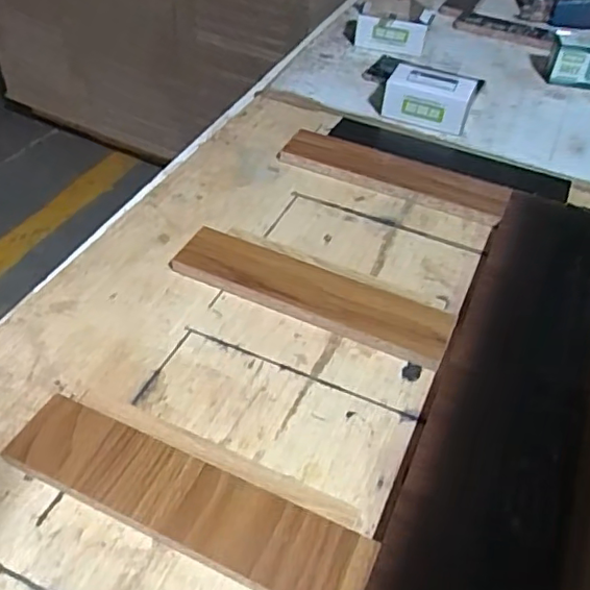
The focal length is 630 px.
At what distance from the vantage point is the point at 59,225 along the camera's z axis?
203.3 centimetres

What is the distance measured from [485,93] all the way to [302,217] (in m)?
0.405

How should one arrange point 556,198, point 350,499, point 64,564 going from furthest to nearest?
point 556,198, point 350,499, point 64,564

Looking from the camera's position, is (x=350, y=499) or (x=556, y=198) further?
(x=556, y=198)

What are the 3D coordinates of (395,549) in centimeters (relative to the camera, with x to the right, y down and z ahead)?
(6.8, 17.2, 42.3)

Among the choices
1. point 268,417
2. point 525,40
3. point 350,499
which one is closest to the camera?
point 350,499

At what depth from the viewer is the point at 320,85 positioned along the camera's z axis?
37.05 inches

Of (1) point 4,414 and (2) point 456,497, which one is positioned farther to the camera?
(1) point 4,414

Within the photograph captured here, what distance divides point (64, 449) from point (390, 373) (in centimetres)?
27.3

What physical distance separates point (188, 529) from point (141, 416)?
0.346 ft

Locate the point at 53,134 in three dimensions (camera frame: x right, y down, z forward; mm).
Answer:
(-902, -598, 2349)

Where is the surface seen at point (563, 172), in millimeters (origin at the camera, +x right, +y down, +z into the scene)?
(343, -157, 804)

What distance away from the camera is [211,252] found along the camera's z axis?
62.9 cm

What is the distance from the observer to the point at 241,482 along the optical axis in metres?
0.451

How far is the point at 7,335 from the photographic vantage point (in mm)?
553

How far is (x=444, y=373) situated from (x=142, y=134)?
71.42 inches

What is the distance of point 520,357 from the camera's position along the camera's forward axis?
1.814 ft

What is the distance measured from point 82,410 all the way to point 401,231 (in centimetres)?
38.5

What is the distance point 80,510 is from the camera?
44.5 cm

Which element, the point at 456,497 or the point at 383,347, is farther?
the point at 383,347

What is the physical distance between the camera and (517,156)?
32.36 inches

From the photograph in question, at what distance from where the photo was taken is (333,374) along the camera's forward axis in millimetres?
543

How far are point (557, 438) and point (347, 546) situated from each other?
0.622 ft
